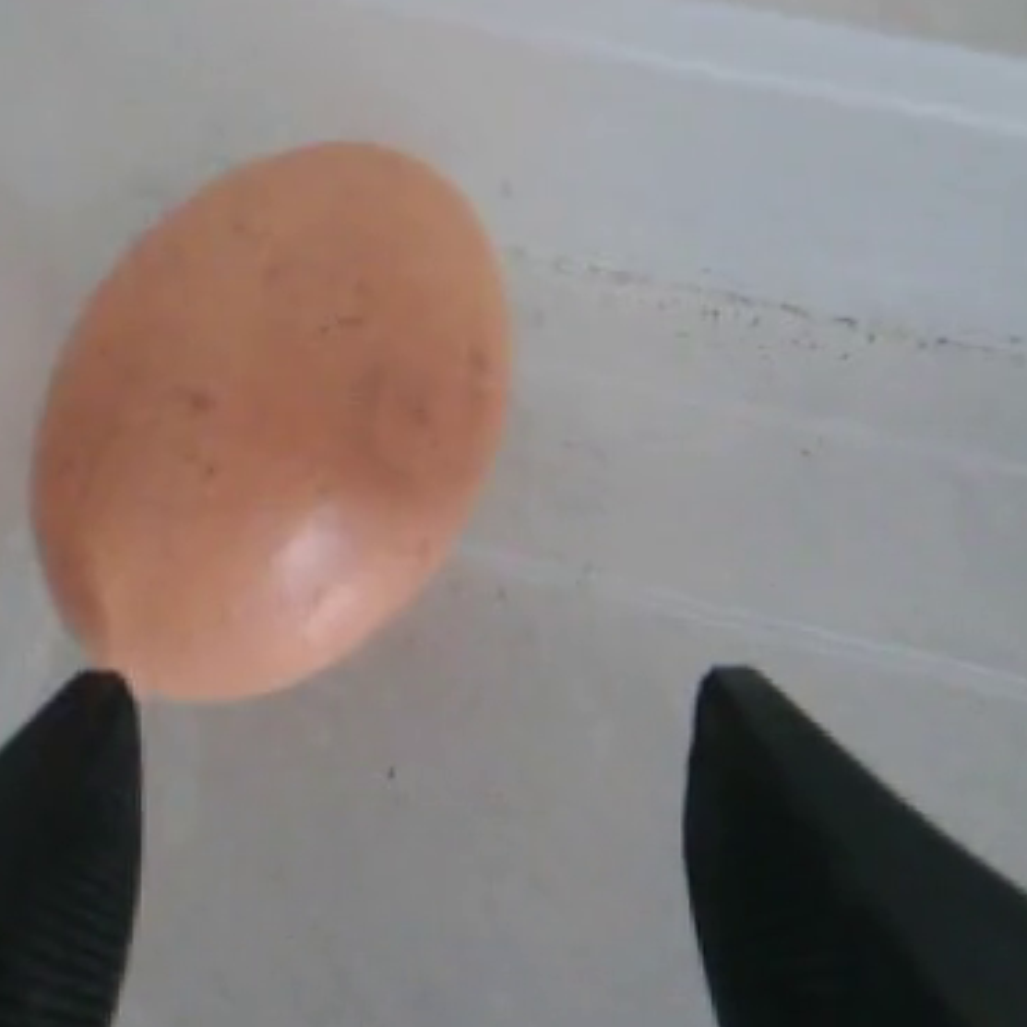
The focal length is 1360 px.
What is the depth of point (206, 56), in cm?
16.9
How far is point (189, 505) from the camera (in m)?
0.120
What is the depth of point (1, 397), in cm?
16.6
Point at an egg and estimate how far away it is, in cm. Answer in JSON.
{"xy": [278, 394], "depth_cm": 12.0}
